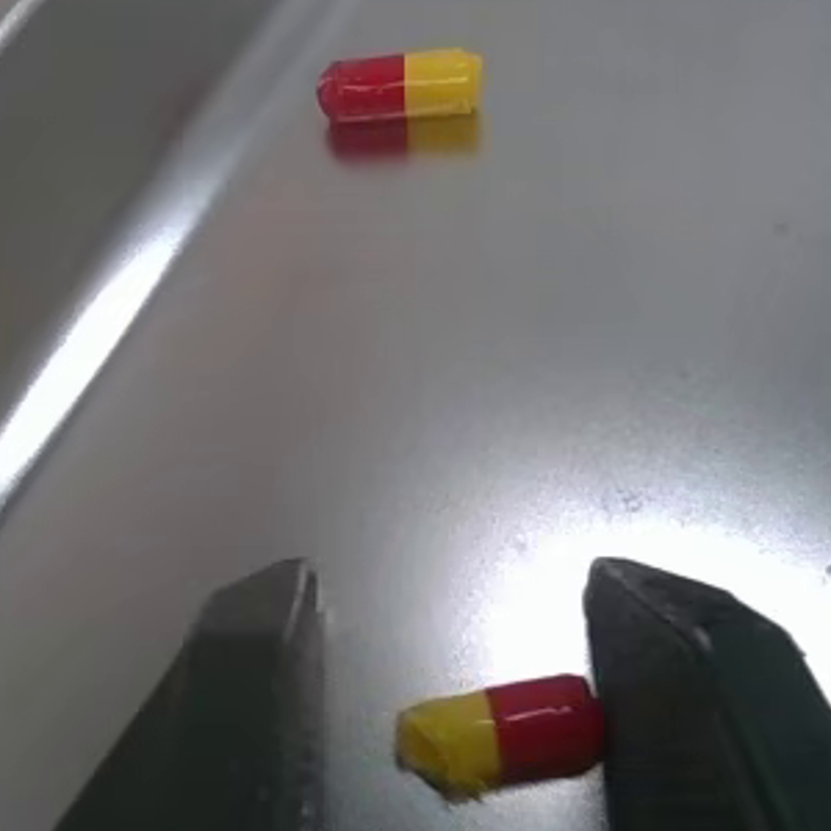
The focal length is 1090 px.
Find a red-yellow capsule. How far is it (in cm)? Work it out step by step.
Position in the image: (480, 740)
Endpoints: (401, 759), (601, 716)
Apparent size = sqrt((601 - 401)^2 + (759 - 716)^2) = 205 px
Physical size: about 1.9 cm
Distance = focal length * physical size / apparent size = 1090 * 1.9 / 205 = 10.1 cm
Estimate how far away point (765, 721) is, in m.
0.069
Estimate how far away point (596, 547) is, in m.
0.109
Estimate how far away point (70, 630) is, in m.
0.109
